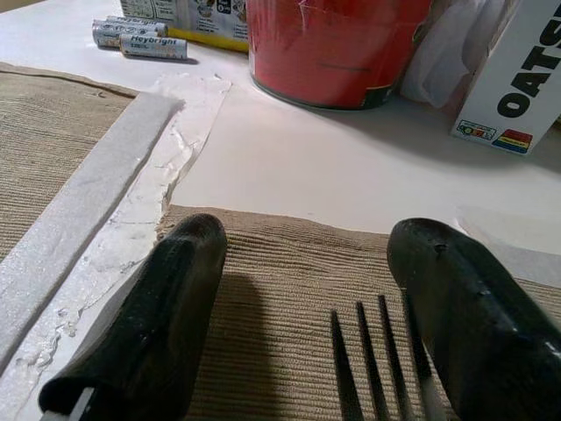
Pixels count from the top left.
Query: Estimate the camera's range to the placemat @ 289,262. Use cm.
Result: It's 11.9 cm away.
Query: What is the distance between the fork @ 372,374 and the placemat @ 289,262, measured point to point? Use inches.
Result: That's roughly 1.7 in.
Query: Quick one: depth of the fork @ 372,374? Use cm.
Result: I'd estimate 9.2 cm.
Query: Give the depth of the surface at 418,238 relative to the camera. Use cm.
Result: Close to 9.0 cm.
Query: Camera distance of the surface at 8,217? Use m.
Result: I'd say 0.119 m.
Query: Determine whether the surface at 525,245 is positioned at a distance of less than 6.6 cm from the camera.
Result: No
